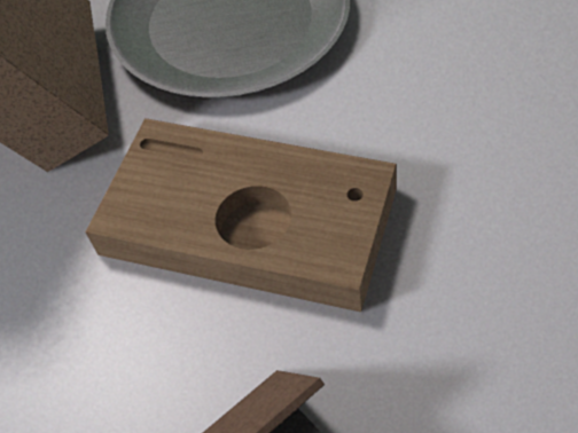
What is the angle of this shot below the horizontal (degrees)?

55 deg

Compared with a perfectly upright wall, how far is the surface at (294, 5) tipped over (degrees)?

90 deg

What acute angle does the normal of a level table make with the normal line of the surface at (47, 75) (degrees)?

66 deg

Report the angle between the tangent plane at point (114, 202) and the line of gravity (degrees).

90 deg

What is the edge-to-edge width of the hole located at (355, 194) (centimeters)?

1 centimetre

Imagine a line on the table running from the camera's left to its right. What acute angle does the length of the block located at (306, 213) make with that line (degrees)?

17 deg

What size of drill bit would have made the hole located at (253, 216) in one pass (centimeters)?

4 centimetres

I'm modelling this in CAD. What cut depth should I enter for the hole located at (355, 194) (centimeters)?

1 centimetre

